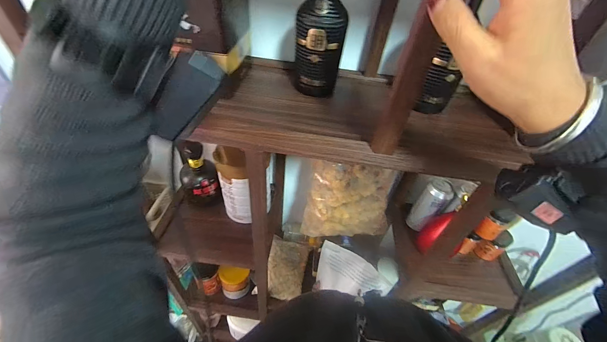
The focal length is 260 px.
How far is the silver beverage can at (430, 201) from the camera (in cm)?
68.7
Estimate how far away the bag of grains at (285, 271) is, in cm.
84.4
